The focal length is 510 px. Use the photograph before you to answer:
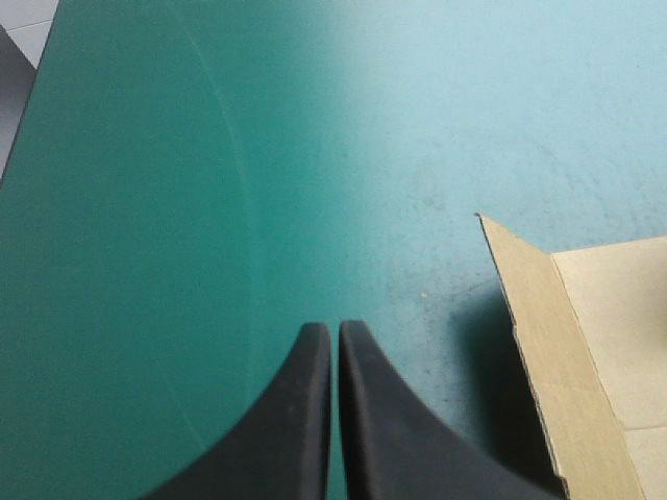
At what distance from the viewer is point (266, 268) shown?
1.136 ft

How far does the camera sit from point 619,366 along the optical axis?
29.5cm

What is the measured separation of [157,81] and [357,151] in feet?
0.624

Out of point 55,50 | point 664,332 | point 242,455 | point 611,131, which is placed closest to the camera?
point 242,455

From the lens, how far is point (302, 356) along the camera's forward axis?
98 mm

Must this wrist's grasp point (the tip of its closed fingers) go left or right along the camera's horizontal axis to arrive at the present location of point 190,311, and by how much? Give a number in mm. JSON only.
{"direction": "left", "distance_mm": 92}

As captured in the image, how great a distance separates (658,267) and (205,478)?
33.8 cm

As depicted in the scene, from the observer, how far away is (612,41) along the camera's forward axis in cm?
41.5

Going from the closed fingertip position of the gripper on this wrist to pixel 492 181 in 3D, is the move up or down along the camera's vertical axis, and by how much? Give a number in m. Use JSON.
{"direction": "up", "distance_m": 0.062}

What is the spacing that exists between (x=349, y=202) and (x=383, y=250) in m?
0.045

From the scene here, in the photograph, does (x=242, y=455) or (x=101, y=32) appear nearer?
(x=242, y=455)

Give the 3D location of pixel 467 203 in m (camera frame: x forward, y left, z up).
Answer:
(0.355, -0.095, 0.014)

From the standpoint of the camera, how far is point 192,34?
0.469 m

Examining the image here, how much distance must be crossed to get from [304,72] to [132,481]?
1.046 feet

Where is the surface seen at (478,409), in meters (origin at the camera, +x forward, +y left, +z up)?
(0.290, -0.083, -0.104)

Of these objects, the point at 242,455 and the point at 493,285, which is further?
the point at 493,285

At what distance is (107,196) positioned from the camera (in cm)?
38.9

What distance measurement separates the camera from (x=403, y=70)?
42.3 cm

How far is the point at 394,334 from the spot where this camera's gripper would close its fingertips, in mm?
202

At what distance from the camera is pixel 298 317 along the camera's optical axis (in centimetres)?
32.6

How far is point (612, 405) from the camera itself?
28.5cm

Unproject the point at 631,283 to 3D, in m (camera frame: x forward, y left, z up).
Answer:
(0.317, -0.184, -0.036)

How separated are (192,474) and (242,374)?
0.259 m

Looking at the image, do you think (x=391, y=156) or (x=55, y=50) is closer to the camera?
(x=391, y=156)

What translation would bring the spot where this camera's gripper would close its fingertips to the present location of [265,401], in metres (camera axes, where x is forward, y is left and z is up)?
(-0.037, 0.012, 0.003)

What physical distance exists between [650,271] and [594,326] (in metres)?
0.053

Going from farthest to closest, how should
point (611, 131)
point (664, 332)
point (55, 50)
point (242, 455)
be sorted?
point (55, 50), point (611, 131), point (664, 332), point (242, 455)
